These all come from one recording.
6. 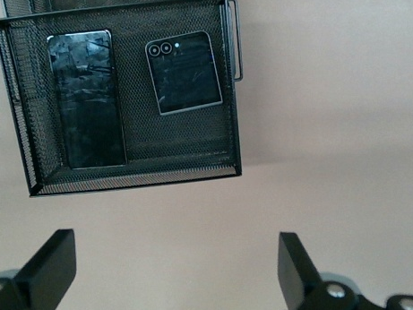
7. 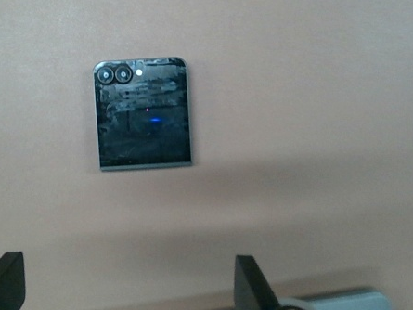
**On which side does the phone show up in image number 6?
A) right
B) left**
B

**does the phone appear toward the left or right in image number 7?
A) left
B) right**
A

